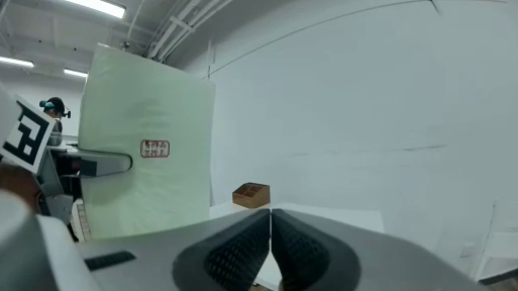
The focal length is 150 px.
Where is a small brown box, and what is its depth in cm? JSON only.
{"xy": [250, 196], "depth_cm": 94.2}
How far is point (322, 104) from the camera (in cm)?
106.8
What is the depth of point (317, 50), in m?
1.112
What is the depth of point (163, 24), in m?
2.035
